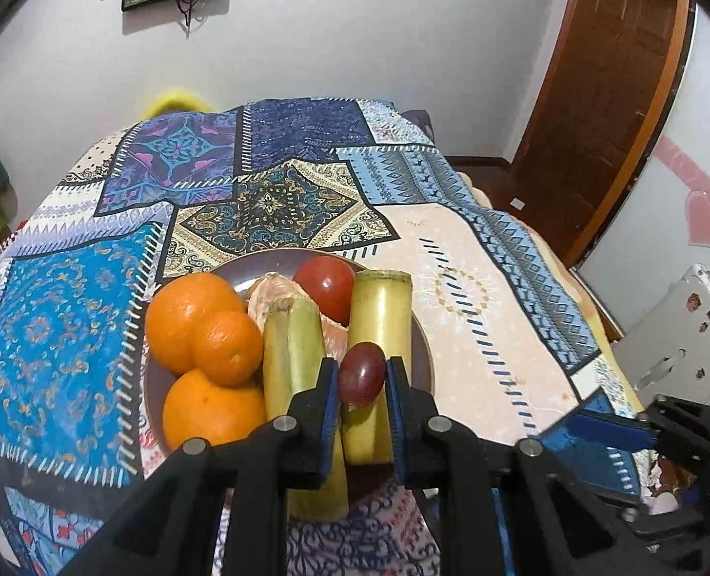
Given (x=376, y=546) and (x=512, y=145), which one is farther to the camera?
(x=512, y=145)

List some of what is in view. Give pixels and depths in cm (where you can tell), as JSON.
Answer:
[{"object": "brown plate", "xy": [424, 346], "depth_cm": 19.2}, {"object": "wooden door", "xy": [602, 107]}, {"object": "patchwork cloth", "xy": [466, 279], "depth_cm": 26.8}, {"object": "small dark red fruit", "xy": [362, 380], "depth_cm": 11.8}]

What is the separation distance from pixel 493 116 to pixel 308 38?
1.271m

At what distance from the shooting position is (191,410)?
12.3cm

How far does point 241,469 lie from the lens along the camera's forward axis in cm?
5.9

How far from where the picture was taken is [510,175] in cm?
186.3

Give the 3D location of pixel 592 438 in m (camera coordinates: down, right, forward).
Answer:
(0.081, 0.126, 0.107)

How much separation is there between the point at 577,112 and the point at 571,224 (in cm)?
72.2

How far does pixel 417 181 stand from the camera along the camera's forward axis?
1.318 ft

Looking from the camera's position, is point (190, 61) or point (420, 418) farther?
point (190, 61)

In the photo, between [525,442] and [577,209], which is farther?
[577,209]

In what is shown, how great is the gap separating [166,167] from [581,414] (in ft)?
1.617

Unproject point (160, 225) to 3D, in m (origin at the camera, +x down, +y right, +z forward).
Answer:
(-0.067, -0.210, 0.268)

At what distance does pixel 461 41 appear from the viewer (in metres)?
1.065

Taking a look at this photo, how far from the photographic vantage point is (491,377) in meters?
0.207

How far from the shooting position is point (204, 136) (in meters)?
0.386

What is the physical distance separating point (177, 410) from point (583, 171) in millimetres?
1993

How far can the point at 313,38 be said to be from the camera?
34.55 inches
